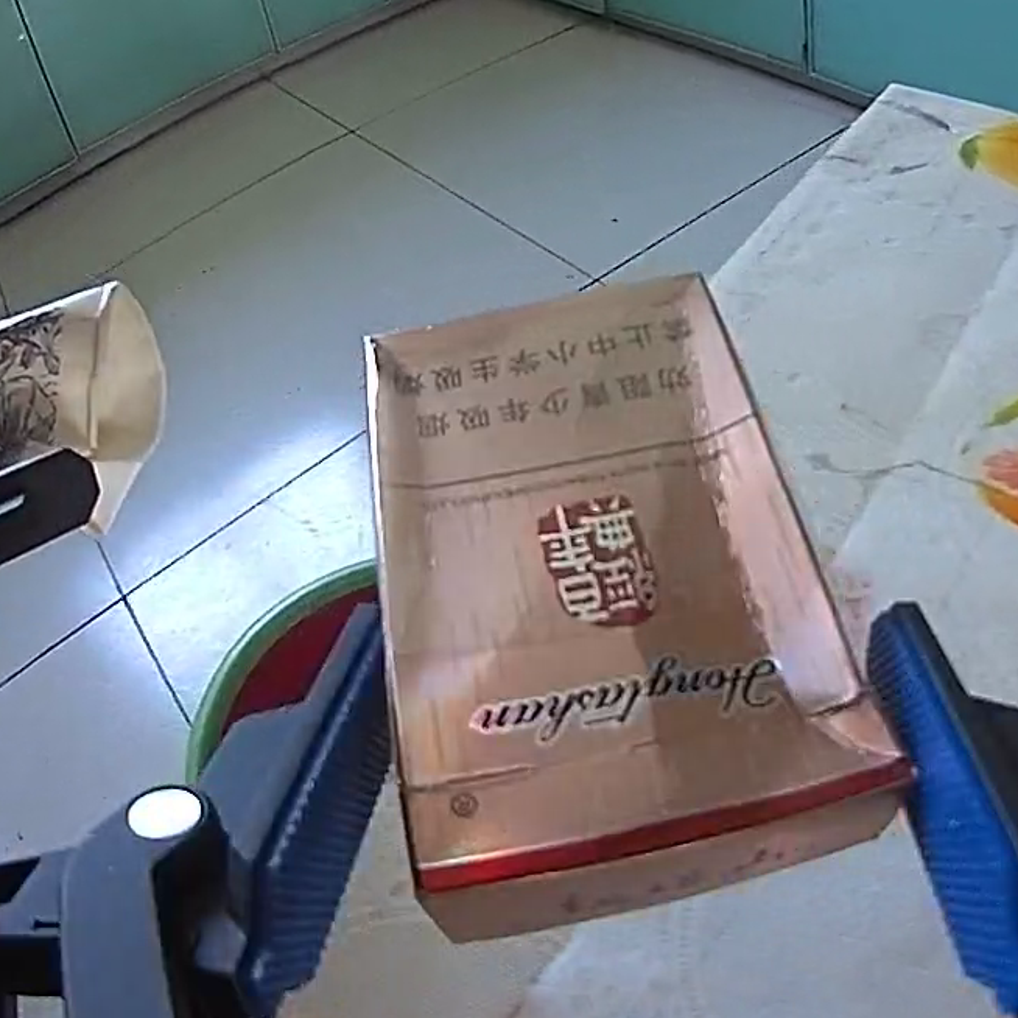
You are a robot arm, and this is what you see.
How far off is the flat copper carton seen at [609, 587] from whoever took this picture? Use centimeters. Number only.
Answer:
11.1
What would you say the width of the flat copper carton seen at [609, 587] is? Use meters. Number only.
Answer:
0.052
